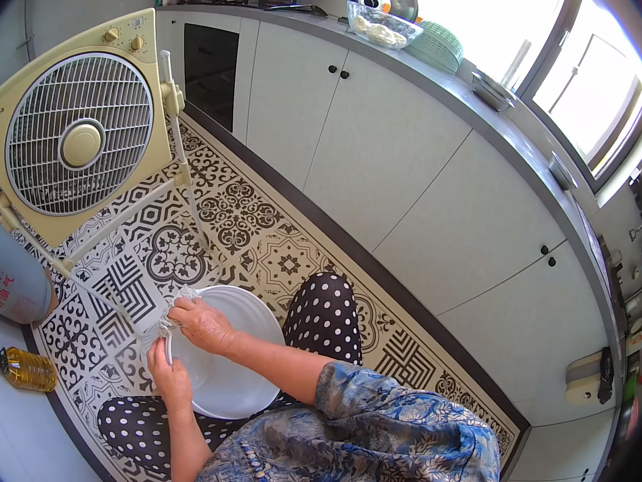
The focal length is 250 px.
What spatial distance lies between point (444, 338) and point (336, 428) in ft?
2.930

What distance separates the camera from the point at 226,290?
20.51 inches

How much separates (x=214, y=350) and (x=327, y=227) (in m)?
0.850

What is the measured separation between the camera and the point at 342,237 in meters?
1.125

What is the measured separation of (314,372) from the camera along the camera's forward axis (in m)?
0.341

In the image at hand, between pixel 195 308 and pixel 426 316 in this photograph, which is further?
pixel 426 316

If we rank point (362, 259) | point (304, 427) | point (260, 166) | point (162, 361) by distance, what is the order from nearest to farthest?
point (304, 427), point (162, 361), point (362, 259), point (260, 166)

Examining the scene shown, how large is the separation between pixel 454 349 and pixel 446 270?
1.415ft

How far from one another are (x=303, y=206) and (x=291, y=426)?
99.9 centimetres

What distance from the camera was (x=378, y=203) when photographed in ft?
3.020

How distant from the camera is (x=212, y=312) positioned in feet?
1.296

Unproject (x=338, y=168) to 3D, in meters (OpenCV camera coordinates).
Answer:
(0.071, -0.283, 0.946)

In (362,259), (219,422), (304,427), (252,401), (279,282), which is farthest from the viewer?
(362,259)

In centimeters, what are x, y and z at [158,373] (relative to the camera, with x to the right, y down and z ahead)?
(-26.5, 22.0, 30.0)

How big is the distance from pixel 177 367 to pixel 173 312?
0.099 meters

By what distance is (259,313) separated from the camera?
0.573 m

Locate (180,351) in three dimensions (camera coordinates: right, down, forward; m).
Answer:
(-0.505, 0.404, 0.731)

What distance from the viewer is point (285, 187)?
3.961 ft

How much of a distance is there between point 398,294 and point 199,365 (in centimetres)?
84.6

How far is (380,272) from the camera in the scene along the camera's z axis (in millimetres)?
1064

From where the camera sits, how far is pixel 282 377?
345mm

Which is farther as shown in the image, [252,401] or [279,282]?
[279,282]

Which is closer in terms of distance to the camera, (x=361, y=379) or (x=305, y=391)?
(x=361, y=379)
